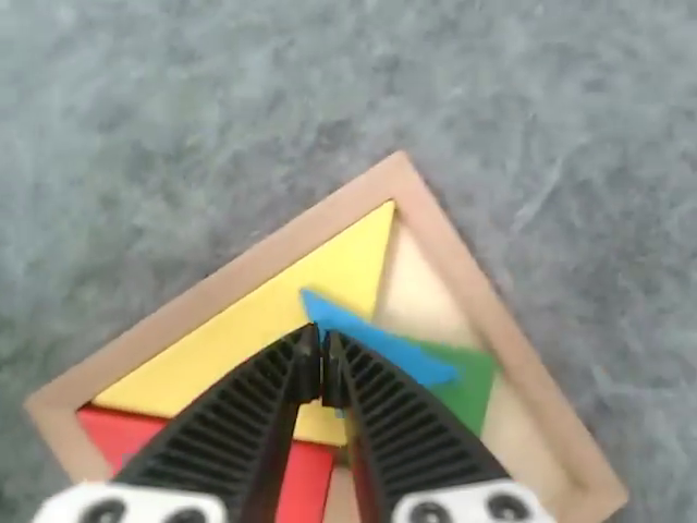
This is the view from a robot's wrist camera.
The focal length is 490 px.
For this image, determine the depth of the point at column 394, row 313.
Roughly 0.148 m from the viewpoint.

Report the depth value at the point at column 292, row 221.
Looks like 0.143 m.

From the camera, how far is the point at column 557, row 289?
It's roughly 0.156 m from the lens.

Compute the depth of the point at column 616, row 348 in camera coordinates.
Approximately 0.156 m.

